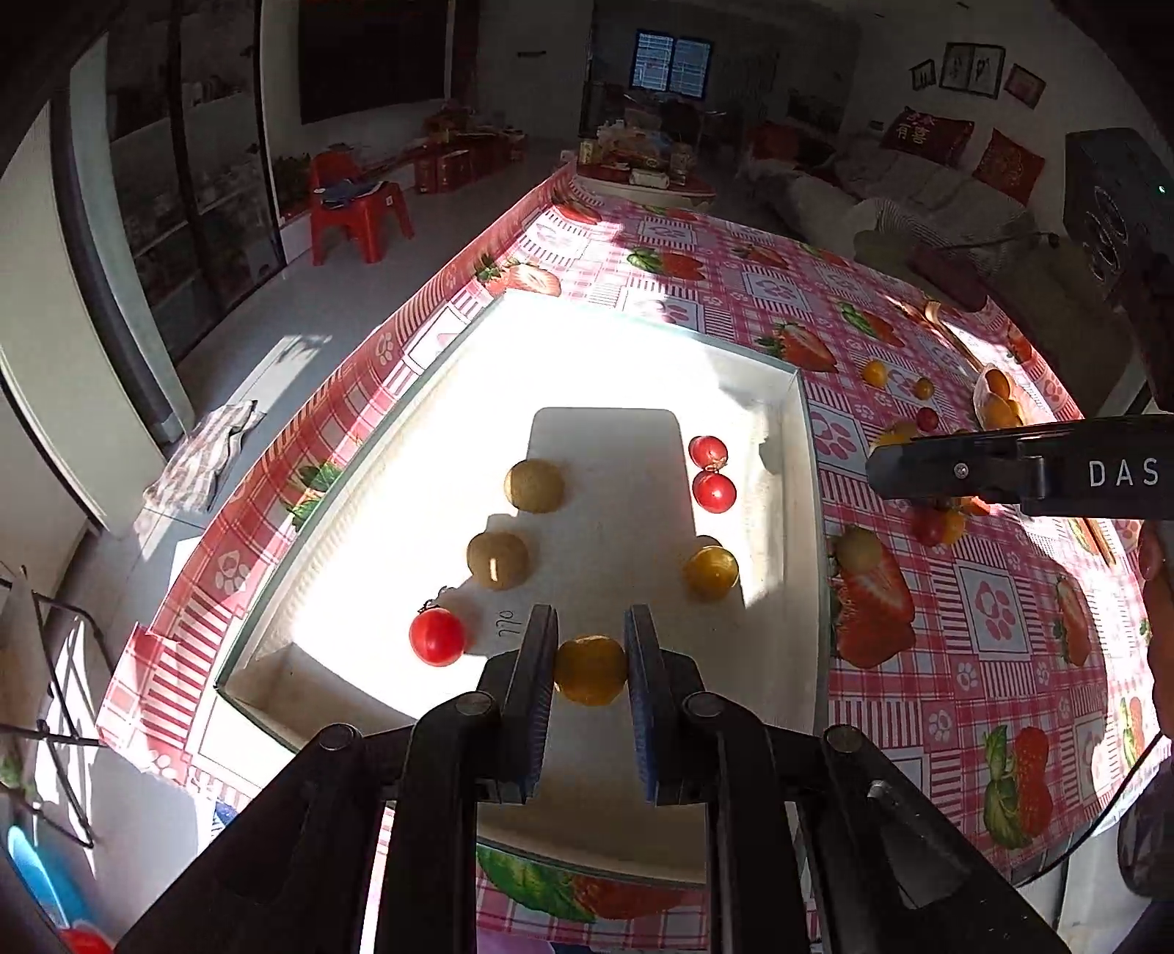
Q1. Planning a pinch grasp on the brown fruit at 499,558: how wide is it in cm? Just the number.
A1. 2.5

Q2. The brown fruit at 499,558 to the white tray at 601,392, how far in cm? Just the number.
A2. 13.8

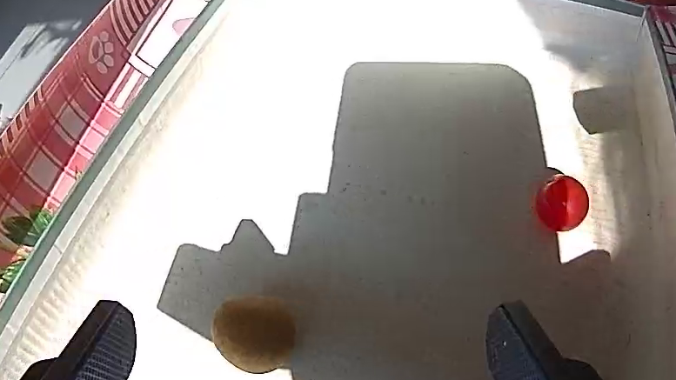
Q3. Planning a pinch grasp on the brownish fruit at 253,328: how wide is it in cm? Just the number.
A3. 2.5

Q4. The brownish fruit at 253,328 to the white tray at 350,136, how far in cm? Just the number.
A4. 9.6

